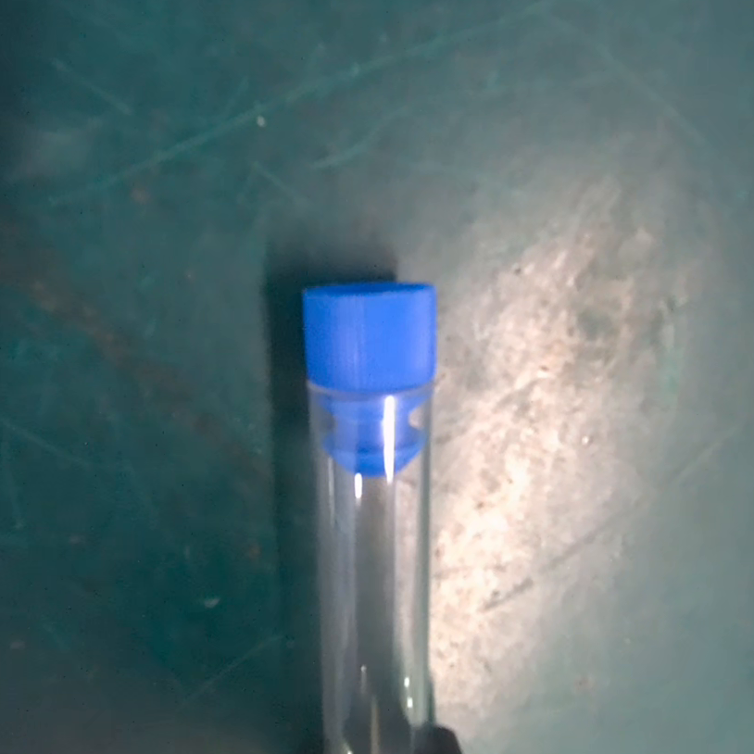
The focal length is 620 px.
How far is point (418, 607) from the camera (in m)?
0.087
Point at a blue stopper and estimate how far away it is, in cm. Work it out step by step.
Location: (367, 324)
Opposite edges: (305, 340), (435, 337)
Size in the image = √((435 − 305)² + (340 − 337)²) = 130 px
Actual size ≈ 1.6 cm
Distance from the camera = focal length × actual size / size in the image = 620 × 1.6 / 130 = 7.6 cm
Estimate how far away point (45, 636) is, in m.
0.084
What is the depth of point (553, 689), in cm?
10.0
